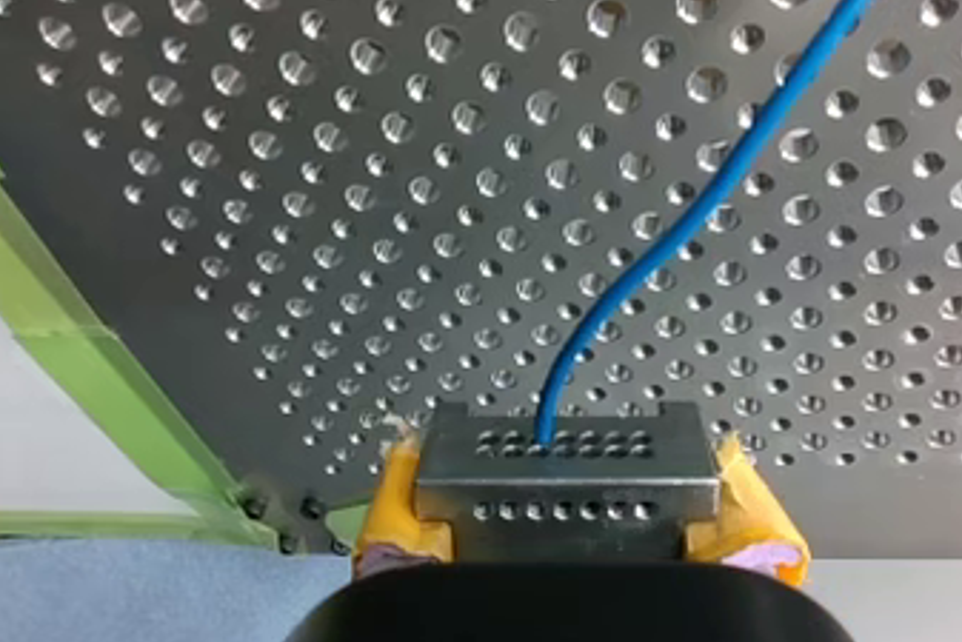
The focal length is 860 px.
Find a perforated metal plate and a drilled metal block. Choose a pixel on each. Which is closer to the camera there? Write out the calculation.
Perforated metal plate: pixel (346, 178), depth ≈ 24.5 cm
Drilled metal block: pixel (598, 495), depth ≈ 11.3 cm
Compare the depths: 11.3 < 24.5
Answer: drilled metal block
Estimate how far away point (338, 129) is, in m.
0.23
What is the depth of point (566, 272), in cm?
26.0
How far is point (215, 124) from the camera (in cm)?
23.9
